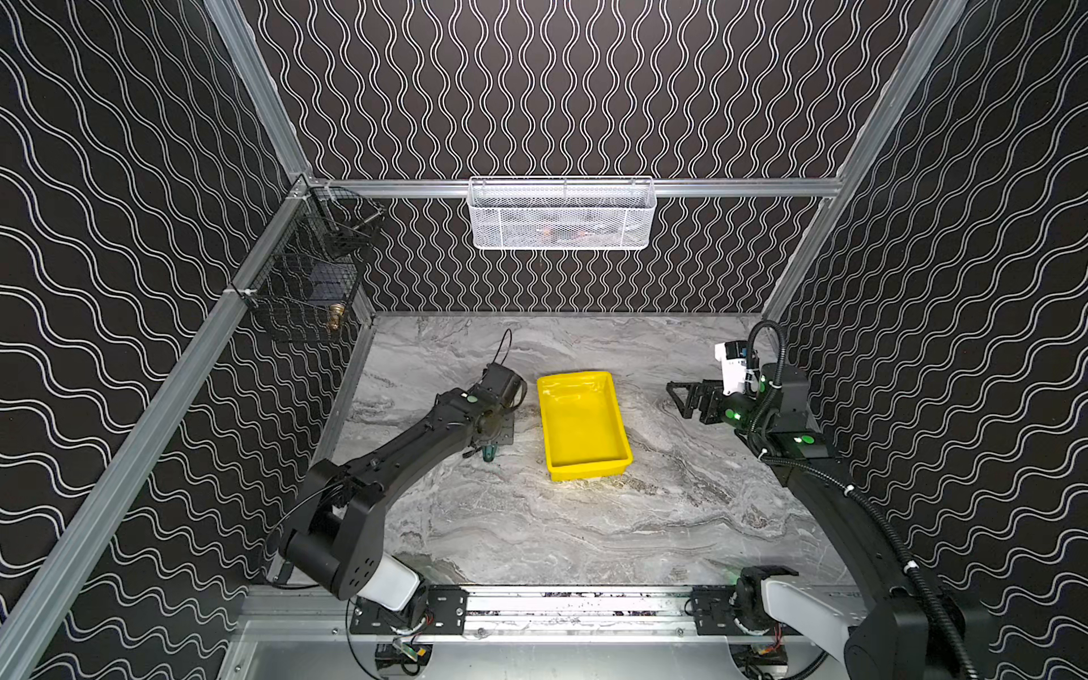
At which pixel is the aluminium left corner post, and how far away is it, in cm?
(238, 38), 72.2 cm
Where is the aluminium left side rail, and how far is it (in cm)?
(207, 368), 63.7 cm
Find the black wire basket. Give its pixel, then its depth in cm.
(310, 276), 93.0 cm
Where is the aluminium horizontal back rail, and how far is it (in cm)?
(316, 188), 92.6 cm
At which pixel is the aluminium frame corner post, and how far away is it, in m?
(908, 60), 0.762 m
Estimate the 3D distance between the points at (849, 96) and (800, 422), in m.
0.68
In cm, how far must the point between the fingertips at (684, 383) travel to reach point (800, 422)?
22.8
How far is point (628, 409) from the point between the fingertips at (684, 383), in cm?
24.0
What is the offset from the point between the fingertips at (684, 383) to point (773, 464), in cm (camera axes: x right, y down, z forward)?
5.0, 10.1, -22.6
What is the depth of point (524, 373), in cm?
109.5
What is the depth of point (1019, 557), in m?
0.59
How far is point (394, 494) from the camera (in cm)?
48.8
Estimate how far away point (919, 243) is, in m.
0.76
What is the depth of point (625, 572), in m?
0.81
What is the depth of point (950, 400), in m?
0.69
